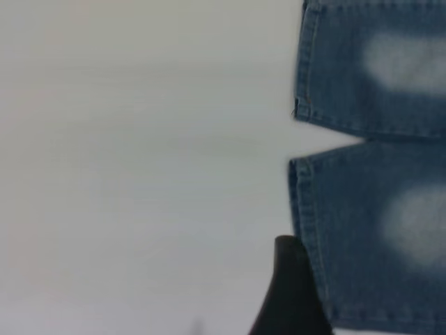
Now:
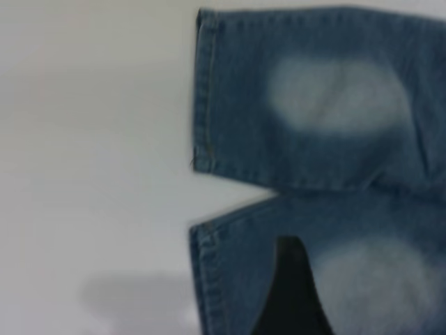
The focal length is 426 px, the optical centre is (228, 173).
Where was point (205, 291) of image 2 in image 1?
[300, 211]
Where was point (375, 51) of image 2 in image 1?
out of view
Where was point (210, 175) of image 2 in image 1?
[308, 123]
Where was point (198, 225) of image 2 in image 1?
[296, 158]
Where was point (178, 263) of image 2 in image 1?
[279, 187]
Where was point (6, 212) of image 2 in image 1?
[149, 138]
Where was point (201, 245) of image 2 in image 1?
[299, 174]
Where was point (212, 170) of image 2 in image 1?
[310, 118]
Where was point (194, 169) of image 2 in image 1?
[295, 117]
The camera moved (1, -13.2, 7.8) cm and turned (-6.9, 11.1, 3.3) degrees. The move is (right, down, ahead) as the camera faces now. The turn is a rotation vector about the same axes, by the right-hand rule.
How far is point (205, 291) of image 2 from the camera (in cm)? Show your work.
In image 1: (300, 211)
Lens distortion: small
With the camera's turn undone = (300, 211) rotated by (6.9, -11.1, -3.3) degrees = (217, 158)
Shift in y = 158 - 291 = -133 px
Pixels from centre = 158 - 173 = -15 px
Depth = (focal length · move down - pixels from centre · move ahead) / shift = (426 · (-13.2) - (-15) · 7.8) / (-133) = (-5623.2 - (-117)) / (-133) = -5506.2 / (-133) = 41.4 cm
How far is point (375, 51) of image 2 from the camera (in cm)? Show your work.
In image 1: out of view, so can't triangulate
Depth by eye ≈ 52.3 cm
